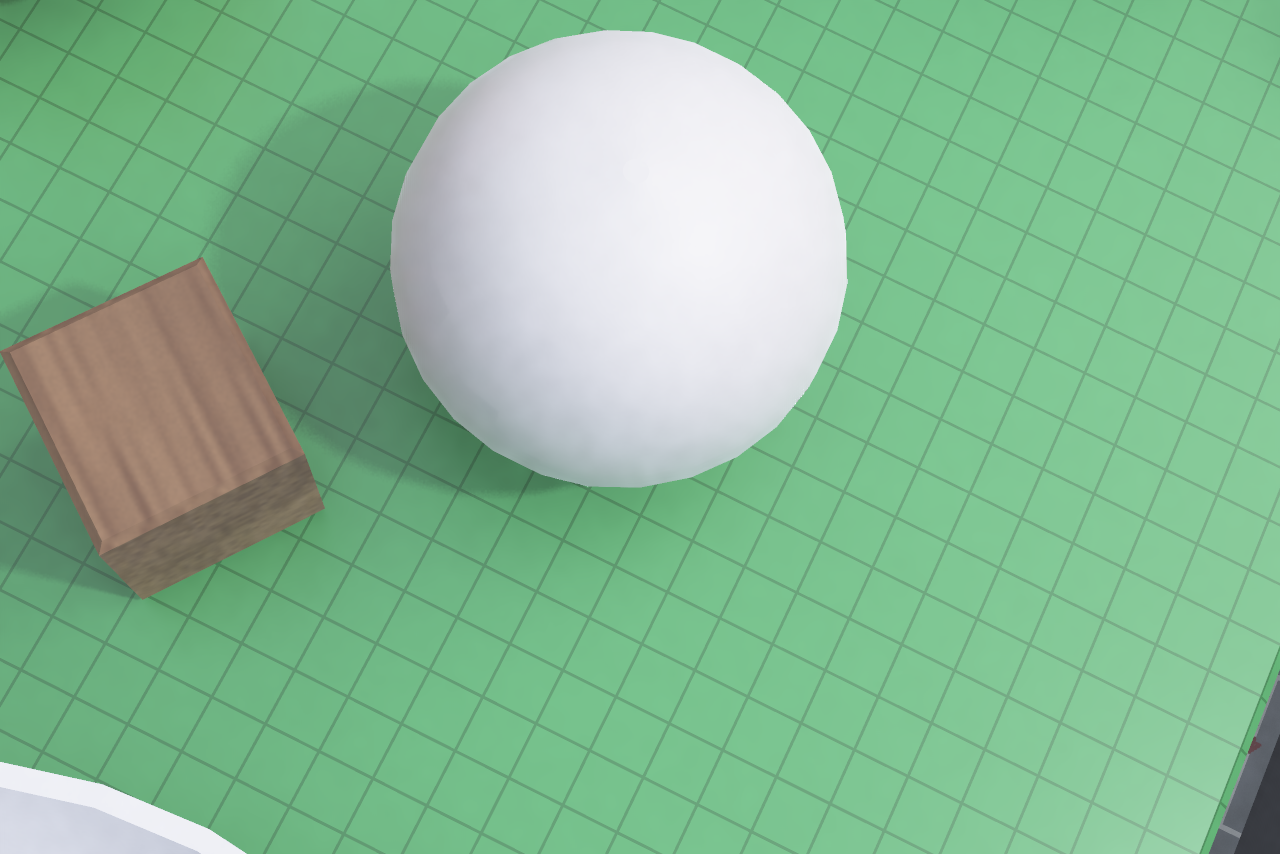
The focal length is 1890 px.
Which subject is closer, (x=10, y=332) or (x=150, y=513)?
(x=150, y=513)

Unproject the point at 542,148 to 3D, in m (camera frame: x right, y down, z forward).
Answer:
(-0.013, -0.037, 0.248)

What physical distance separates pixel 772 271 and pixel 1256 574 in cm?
10.9

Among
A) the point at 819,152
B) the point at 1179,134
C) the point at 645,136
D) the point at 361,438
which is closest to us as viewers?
the point at 645,136

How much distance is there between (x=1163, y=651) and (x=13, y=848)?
0.577 ft

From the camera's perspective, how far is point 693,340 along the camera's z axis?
249mm

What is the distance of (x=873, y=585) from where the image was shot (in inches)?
11.89

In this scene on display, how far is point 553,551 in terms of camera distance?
299 mm

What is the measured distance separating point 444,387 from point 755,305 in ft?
0.152

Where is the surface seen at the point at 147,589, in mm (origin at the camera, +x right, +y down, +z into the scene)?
(-75, 25, 287)

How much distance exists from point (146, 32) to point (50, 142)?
0.082 ft

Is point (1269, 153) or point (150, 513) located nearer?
point (150, 513)

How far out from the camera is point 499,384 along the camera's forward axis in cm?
25.5

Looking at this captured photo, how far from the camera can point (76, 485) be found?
10.22 inches

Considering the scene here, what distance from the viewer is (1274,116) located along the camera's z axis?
1.082 ft

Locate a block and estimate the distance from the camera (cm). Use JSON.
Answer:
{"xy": [164, 429], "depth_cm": 26.3}

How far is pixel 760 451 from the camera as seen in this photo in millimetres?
306

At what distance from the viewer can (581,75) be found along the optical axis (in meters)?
0.254
